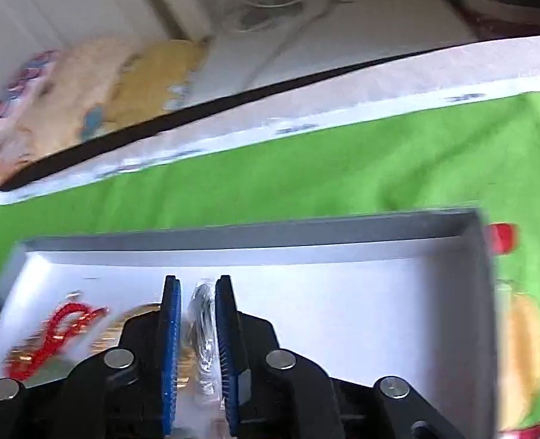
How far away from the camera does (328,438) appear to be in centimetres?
6.0

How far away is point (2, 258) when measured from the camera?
285 mm

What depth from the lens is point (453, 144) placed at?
0.188 m

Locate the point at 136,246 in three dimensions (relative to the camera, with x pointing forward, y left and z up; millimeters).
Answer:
(198, 75, -16)

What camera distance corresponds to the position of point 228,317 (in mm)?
99

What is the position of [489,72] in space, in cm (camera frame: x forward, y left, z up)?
(20.6, -15.8, 9.5)

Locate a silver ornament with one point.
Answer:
(206, 330)

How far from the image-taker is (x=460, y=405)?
0.112 m

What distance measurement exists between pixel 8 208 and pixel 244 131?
0.294 m

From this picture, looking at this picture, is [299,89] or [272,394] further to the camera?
[299,89]

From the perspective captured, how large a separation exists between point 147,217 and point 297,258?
4.73 inches

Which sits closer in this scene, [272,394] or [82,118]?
[272,394]

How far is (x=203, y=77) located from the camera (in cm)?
66.8

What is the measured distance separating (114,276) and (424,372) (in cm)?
18.2

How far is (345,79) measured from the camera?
0.254 m

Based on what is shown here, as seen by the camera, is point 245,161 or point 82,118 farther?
point 82,118

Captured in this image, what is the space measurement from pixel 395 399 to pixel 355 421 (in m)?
0.010

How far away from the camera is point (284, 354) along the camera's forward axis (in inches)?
3.29
